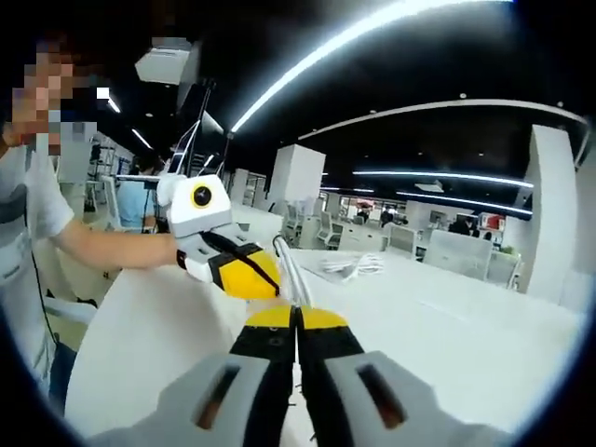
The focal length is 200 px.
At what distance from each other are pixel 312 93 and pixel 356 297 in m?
3.37

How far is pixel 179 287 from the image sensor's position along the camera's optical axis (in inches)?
10.42

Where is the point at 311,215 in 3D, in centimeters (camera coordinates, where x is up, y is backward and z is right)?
(12.1, -416.2, 30.1)

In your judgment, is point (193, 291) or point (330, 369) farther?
point (193, 291)

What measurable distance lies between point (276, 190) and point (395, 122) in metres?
3.43

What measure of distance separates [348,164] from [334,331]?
5.70 meters

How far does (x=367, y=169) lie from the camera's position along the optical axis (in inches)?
199.19

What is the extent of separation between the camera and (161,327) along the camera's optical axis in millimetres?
161

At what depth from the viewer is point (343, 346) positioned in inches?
2.59

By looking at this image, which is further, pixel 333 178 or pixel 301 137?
pixel 333 178

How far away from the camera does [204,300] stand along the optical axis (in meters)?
0.25

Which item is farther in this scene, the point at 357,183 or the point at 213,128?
the point at 357,183

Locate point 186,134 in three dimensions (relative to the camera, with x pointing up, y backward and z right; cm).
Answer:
(42.5, -78.5, -54.2)

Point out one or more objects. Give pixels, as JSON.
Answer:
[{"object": "desk", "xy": [467, 354]}]

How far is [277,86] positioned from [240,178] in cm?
389.5

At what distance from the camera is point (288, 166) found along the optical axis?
4995 millimetres

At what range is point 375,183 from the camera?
17.165ft

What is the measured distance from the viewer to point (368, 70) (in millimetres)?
1926
